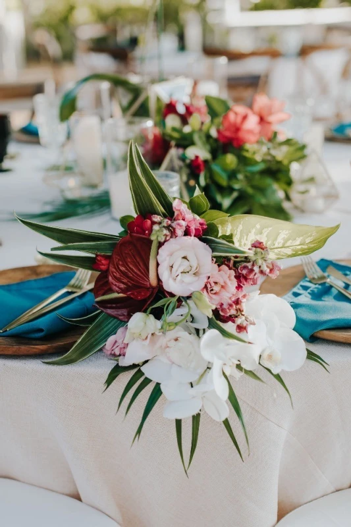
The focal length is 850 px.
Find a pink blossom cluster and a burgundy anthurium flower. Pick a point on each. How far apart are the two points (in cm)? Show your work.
Pink blossom cluster: pixel (237, 283), depth ≈ 113.2 cm
Burgundy anthurium flower: pixel (127, 278), depth ≈ 114.4 cm
Offset in the image plane ≈ 14.7 cm
Depth offset = 114.4 - 113.2 = 1.2 cm
Straight-line distance = √(offset in the image plane² + depth offset²) = √(14.7² + 1.2²) = 14.7 cm
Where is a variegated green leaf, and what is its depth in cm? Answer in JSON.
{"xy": [274, 234], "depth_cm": 119.5}
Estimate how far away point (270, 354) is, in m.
1.121
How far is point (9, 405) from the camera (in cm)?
131.0
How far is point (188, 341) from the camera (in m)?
1.099
